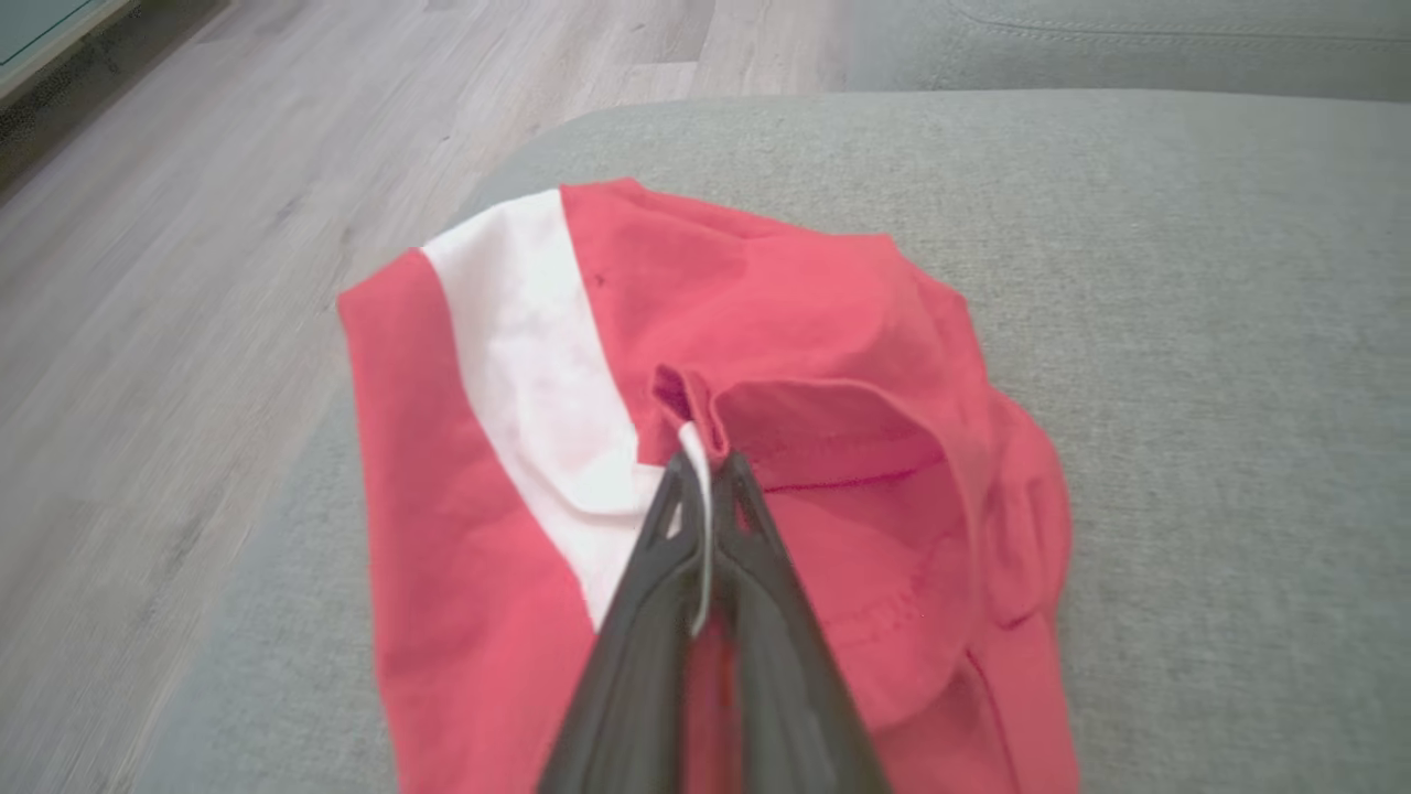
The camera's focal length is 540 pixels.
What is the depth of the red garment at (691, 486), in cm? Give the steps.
Physical size ~ 15.1 cm
Opposite edges: (365, 486), (1065, 486)
Size in pixels = 1065 - 365 = 700 px
Distance from the camera = focal length * physical size / size in pixels = 540 * 15.1 / 700 = 11.6 cm
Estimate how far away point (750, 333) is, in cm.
11.9
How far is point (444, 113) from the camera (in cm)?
98.7
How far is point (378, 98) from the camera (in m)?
1.049
